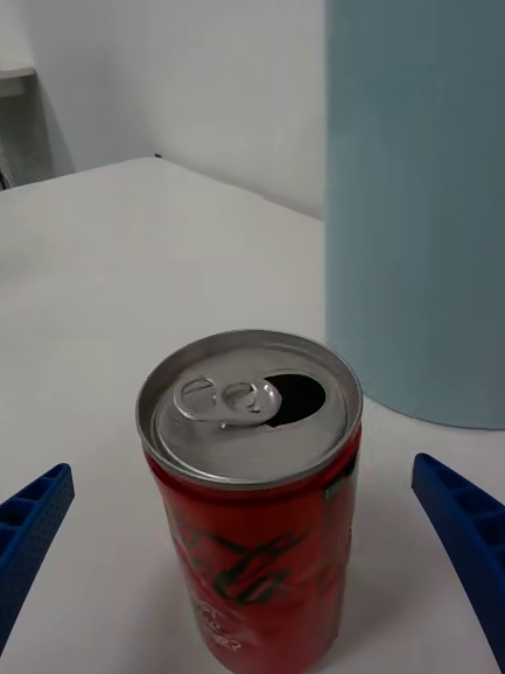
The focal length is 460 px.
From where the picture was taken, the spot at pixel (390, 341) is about 22.1cm away.
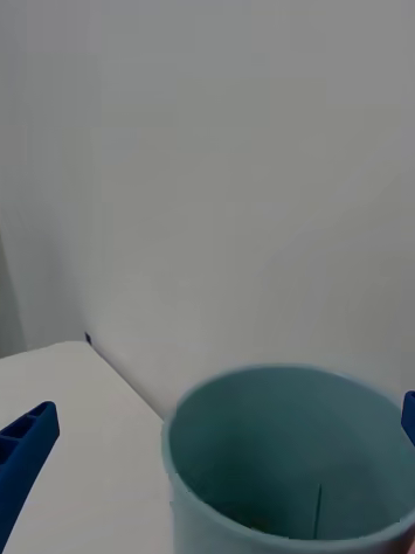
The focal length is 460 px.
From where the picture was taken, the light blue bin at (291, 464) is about 37.6cm away.
